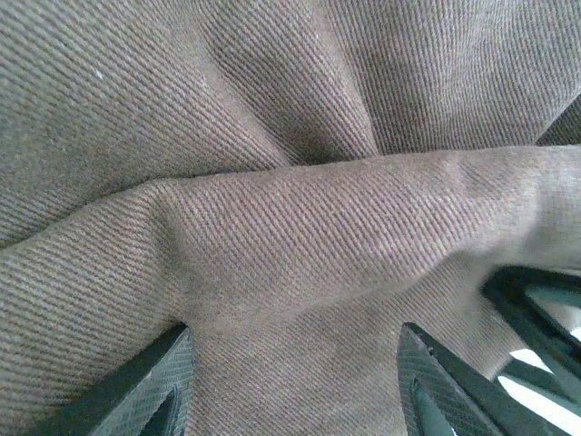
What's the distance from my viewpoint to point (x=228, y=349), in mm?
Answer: The depth is 91 mm.
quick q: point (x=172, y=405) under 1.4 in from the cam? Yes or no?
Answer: no
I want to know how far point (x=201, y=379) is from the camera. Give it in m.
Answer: Roughly 0.090 m from the viewpoint.
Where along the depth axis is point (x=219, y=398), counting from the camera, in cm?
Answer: 9.3 cm or so.
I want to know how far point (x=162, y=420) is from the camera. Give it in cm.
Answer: I'd say 8.0 cm.
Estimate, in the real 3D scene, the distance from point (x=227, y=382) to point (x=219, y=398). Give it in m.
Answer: I'd say 0.005 m.
